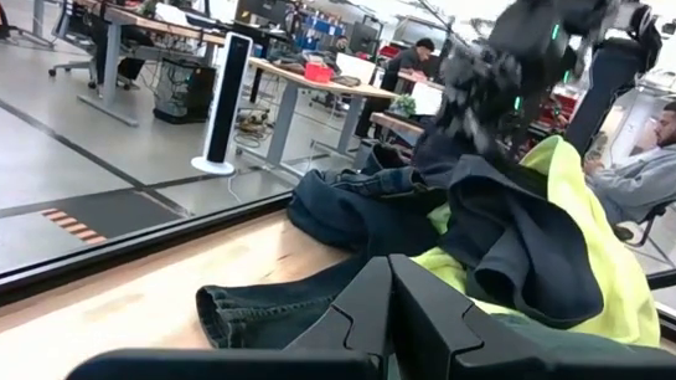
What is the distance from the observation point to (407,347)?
0.08 m

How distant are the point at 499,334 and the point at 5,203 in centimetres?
241.3

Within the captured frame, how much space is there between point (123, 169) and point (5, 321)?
2567mm

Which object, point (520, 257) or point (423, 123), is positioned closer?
point (520, 257)

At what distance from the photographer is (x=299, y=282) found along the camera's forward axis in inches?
17.39

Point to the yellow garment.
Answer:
[594, 261]

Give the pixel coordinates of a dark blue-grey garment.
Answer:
(514,229)

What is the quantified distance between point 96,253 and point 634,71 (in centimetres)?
77.2

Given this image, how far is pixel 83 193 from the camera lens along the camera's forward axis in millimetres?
2188

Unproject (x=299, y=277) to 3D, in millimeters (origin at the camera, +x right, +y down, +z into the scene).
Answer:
(-46, 105, 483)

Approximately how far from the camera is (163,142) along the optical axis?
3.30m

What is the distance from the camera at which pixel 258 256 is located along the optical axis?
1.645 feet

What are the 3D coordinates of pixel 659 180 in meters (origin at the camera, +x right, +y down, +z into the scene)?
(1.592, -0.047, 1.929)

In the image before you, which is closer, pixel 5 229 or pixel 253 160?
pixel 5 229

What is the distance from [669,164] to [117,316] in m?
2.41

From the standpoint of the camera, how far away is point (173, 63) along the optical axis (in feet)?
12.12

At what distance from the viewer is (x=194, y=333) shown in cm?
35.0

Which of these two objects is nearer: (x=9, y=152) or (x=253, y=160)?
(x=9, y=152)

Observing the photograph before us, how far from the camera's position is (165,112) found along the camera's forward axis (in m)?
3.80
